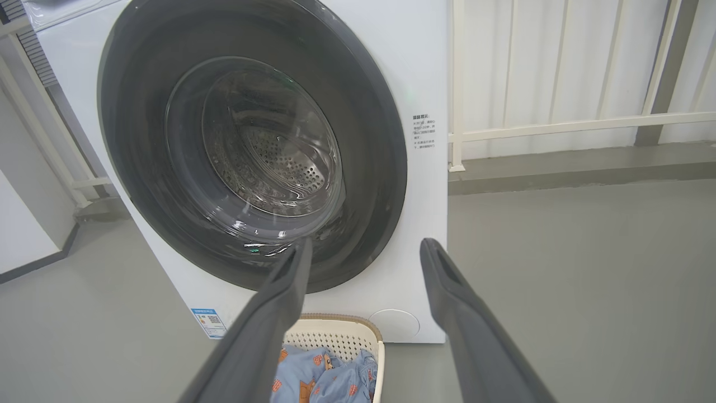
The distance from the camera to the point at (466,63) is 115.4 cm.
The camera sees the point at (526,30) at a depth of 105.7 cm.
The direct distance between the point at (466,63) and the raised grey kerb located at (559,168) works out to 60.0 cm.
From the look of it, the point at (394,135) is 33.8 cm from the camera.
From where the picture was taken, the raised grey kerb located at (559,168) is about 115.5 cm away.
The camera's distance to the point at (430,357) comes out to 59.9 cm.
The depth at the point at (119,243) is 136.9 cm.
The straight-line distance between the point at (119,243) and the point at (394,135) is 163.0 cm.
